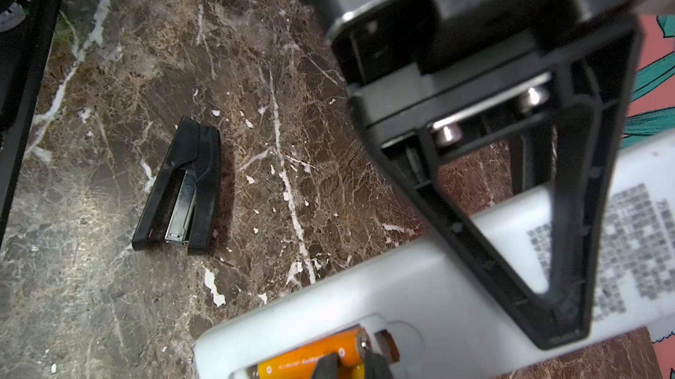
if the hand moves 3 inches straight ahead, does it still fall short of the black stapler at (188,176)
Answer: Yes.
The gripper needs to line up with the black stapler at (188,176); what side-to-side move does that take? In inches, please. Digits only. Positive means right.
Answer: -5
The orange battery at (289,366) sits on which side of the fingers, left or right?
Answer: left
